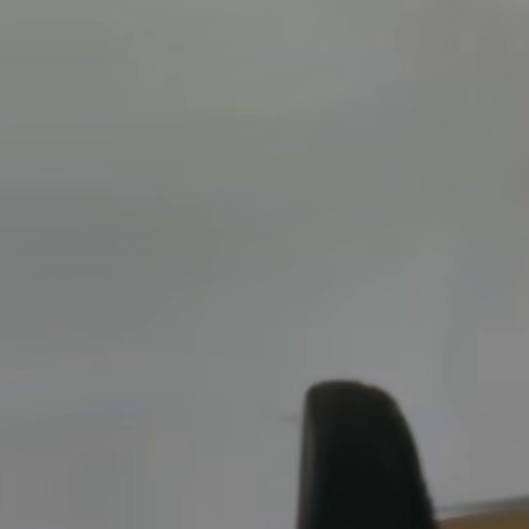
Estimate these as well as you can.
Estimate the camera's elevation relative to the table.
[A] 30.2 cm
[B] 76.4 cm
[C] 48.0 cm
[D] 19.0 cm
C
